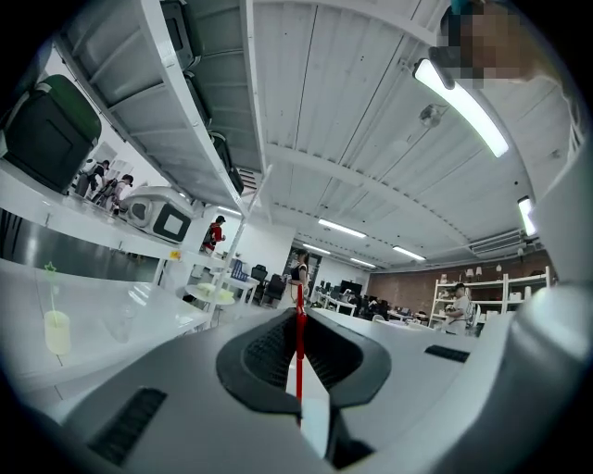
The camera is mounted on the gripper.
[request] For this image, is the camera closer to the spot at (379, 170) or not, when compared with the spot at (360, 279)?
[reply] yes
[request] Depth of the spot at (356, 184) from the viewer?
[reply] 2.10 metres
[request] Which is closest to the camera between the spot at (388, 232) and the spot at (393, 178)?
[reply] the spot at (393, 178)
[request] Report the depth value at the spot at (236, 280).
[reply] 2.04 metres
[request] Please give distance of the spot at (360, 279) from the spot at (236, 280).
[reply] 4.57 metres
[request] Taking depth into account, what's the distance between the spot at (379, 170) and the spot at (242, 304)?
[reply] 2.91 metres
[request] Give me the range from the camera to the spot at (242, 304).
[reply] 1.83 metres
